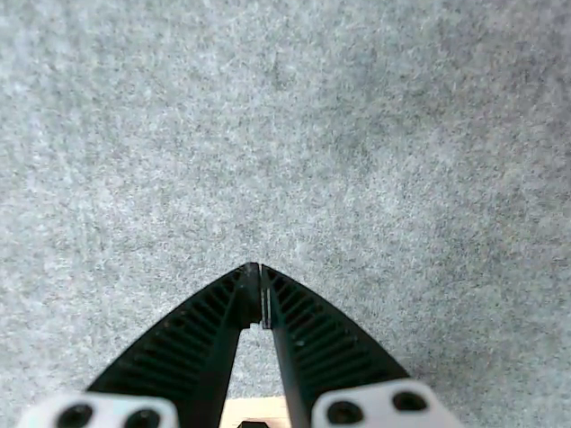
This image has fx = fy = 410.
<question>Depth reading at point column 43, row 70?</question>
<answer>Depth: 169 millimeters.</answer>
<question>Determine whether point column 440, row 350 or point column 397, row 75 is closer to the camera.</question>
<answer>It looks like point column 397, row 75 is nearer.</answer>
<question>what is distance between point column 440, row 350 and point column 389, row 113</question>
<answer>Around 126 millimeters, point to point.</answer>
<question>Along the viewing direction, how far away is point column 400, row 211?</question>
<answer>Approximately 189 millimeters.</answer>
